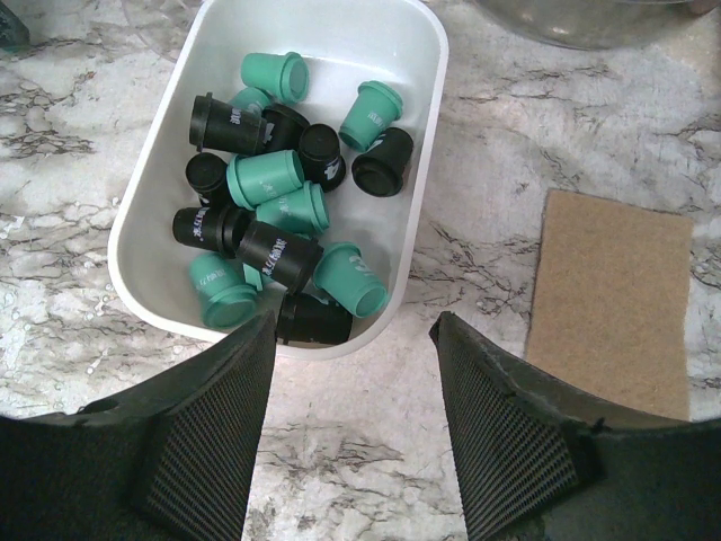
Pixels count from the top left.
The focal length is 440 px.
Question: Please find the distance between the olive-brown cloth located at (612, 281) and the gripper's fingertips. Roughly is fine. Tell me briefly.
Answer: Looks like 9 in.

